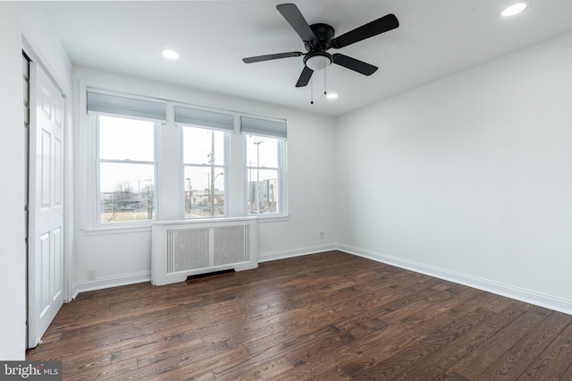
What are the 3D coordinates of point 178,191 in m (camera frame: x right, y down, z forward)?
(-1.58, 0.02, 3.77)

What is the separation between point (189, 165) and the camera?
3912mm

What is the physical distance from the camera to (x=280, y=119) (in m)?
4.64

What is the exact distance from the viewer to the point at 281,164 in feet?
15.8

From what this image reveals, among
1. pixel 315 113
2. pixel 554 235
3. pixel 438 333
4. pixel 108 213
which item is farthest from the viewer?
pixel 315 113

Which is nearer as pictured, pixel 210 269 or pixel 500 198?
pixel 500 198

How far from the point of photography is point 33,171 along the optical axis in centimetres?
202

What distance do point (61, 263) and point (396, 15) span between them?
4128 mm

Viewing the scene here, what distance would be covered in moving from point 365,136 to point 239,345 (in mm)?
3933

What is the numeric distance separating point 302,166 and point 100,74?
10.8 ft

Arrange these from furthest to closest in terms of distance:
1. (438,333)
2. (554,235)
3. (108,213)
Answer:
(108,213) → (554,235) → (438,333)

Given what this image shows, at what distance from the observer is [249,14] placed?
226cm

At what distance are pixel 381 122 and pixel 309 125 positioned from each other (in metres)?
1.31

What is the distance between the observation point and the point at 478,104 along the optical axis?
3.20 m

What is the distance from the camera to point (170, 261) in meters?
3.43

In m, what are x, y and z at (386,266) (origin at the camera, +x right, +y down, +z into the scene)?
(1.61, 1.21, 4.12)

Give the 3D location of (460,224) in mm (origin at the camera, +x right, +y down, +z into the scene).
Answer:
(2294, 452, 3369)

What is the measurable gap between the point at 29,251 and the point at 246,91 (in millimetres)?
3115

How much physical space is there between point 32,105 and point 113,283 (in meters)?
2.28

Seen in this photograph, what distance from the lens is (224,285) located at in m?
3.33

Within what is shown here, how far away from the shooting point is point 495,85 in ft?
10.00

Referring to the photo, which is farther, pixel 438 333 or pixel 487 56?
pixel 487 56
